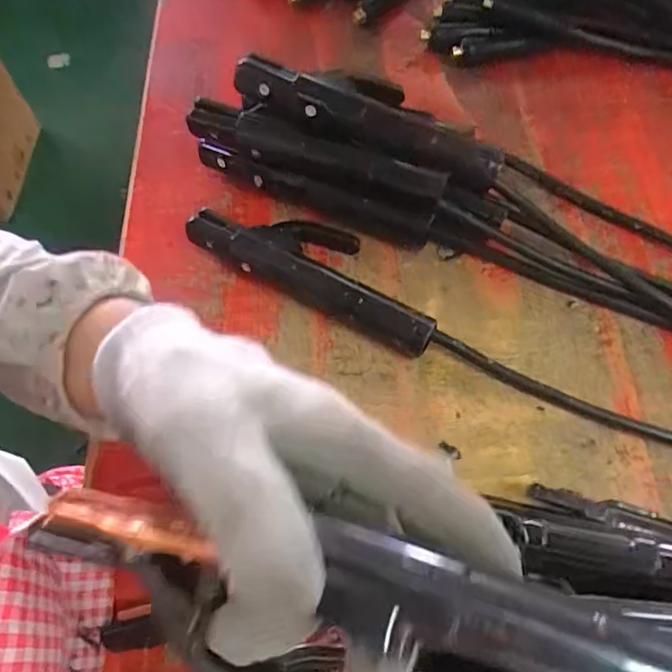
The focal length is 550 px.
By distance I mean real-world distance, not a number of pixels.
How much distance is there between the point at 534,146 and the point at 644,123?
3.48 inches

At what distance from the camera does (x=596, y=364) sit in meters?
0.374

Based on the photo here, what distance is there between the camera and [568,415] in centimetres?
35.8

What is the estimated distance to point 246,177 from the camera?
16.95 inches

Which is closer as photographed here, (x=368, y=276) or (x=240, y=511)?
(x=240, y=511)

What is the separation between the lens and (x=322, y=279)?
1.226 feet

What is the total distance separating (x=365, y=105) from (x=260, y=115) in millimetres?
75

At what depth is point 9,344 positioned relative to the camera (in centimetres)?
24.2

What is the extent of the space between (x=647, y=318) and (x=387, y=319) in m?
0.187

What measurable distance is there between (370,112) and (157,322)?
0.774ft

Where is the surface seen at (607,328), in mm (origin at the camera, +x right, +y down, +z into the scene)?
(190, -5, 384)

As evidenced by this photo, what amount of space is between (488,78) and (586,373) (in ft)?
0.920

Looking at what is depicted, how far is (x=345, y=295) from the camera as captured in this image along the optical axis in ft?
1.208

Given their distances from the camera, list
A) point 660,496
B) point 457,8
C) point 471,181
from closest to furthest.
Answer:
point 660,496 < point 471,181 < point 457,8

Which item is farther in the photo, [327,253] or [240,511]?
[327,253]

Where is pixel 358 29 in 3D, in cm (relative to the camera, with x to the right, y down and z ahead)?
(2.2, -30.5, 54.6)

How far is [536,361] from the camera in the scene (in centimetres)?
37.5

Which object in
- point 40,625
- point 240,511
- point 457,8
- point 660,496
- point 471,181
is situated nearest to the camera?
point 240,511

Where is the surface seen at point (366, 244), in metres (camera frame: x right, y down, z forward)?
(0.024, -0.070, 0.421)

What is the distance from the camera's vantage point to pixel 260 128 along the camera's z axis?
392 mm

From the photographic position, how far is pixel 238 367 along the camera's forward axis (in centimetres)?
18.8

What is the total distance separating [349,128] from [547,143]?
18.7cm

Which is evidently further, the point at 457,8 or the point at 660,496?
the point at 457,8
